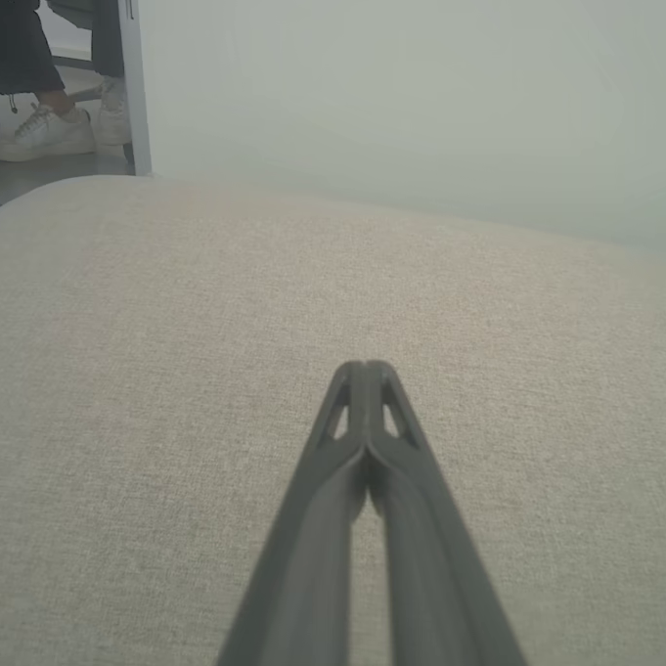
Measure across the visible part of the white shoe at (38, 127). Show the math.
Physical size ≈ 14.7 cm
Edges: (36, 107), (42, 157)
Size in the image = sqrt((42 - 36)^2 + (157 - 107)^2) = 50 px
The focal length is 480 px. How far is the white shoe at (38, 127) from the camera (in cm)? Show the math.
Distance from the camera = focal length * physical size / size in the image = 480 * 14.7 / 50 = 141.1 cm
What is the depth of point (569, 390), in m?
0.301
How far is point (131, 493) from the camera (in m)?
0.211
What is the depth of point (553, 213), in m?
0.846
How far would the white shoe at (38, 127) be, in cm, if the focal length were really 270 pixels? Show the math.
Distance from the camera = focal length * physical size / size in the image = 270 * 14.7 / 50 = 79.4 cm
